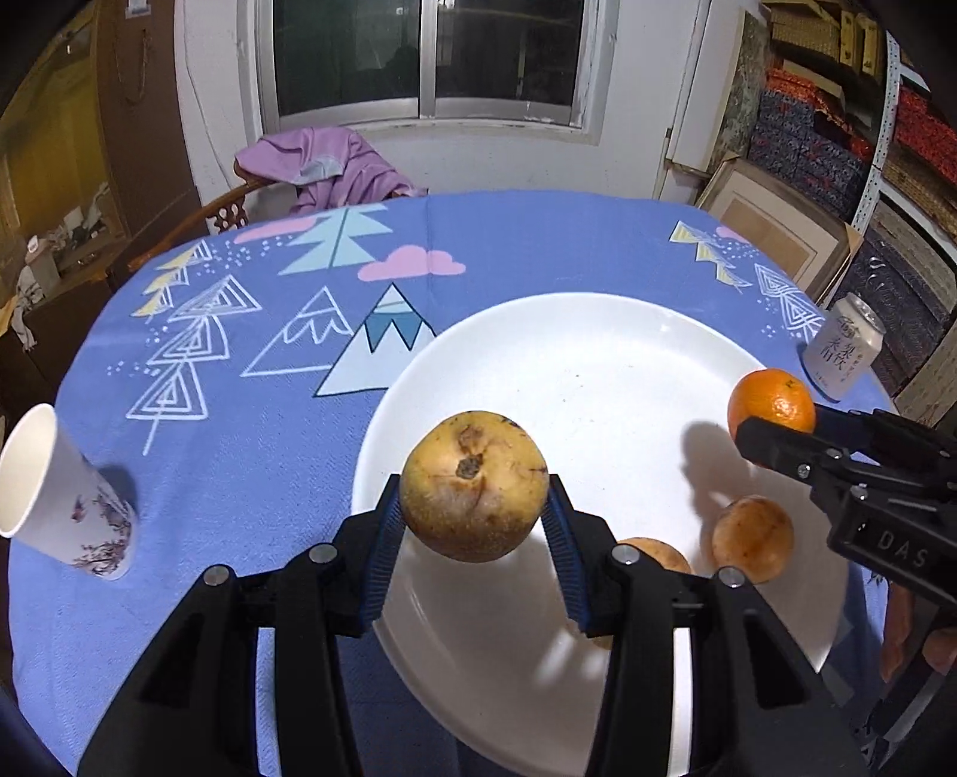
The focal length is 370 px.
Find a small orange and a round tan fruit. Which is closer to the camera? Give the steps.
Small orange: at (772, 395), depth ~ 11.9 cm
Round tan fruit: at (473, 486), depth ~ 9.6 cm
Compare the depths: 9.6 < 11.9
Closer to the camera: round tan fruit
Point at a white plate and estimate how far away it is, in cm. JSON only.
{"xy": [619, 387], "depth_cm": 20.5}
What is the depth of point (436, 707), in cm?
7.9
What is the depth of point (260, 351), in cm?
22.3
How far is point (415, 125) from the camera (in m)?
0.940
